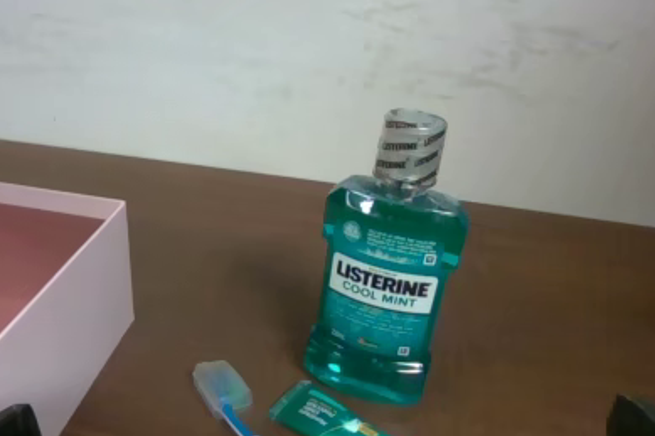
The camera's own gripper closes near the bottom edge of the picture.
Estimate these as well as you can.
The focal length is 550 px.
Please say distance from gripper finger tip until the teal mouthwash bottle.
7.6 inches
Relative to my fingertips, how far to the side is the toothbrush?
left by 2.1 inches
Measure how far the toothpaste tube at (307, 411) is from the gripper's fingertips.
9.0 inches
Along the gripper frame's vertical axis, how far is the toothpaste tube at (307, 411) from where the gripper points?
down by 5.9 inches
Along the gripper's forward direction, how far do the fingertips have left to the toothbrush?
7.5 inches
